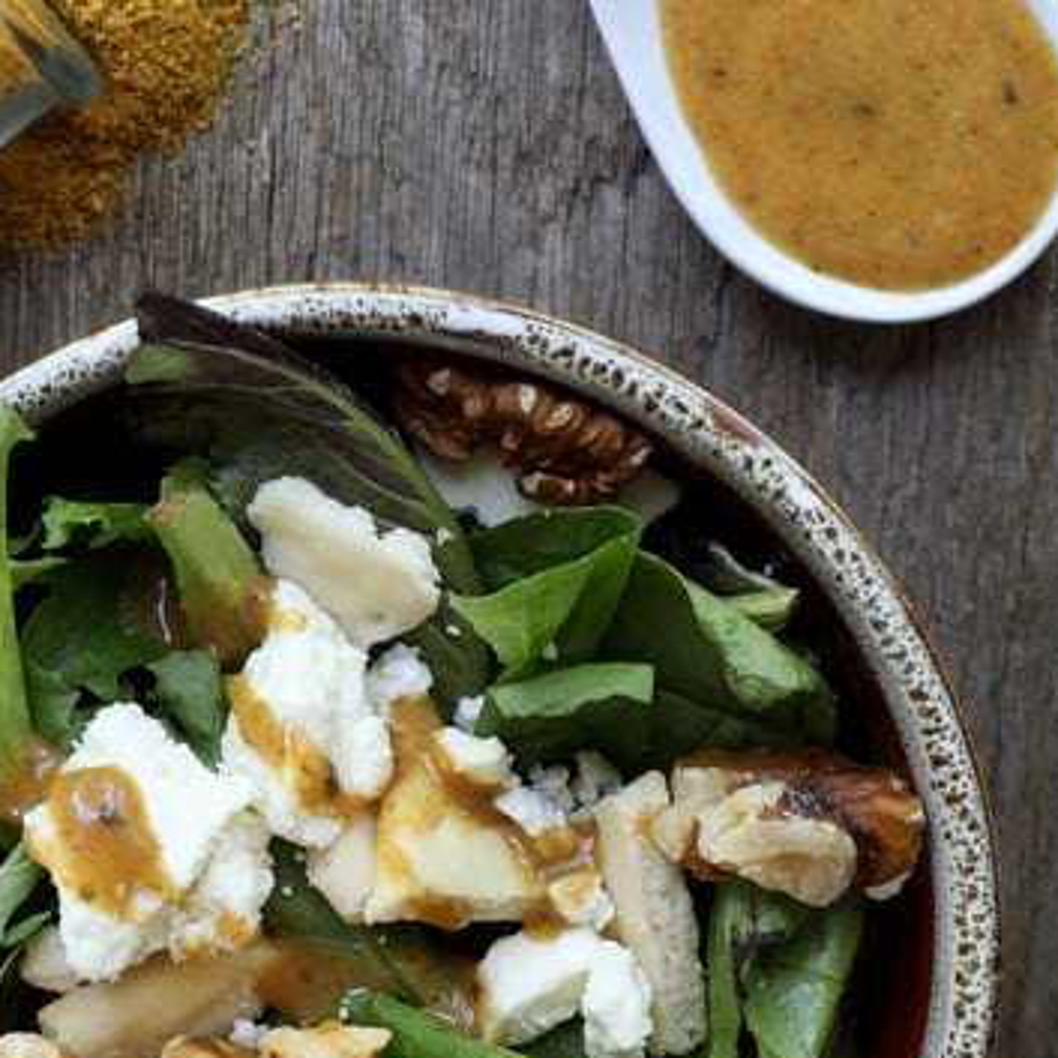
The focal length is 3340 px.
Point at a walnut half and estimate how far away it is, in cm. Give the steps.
Pixel: (792, 822)
Opposite edges: (666, 807), (921, 837)
Size in pixels = sqrt((921 - 666)**2 + (837 - 807)**2) = 257 px
Actual size ~ 3.1 cm
Depth = focal length * actual size / size in pixels = 3340 * 3.1 / 257 = 40.3 cm
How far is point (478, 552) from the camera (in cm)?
42.1
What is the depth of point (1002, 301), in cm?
46.5
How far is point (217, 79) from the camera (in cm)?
46.7
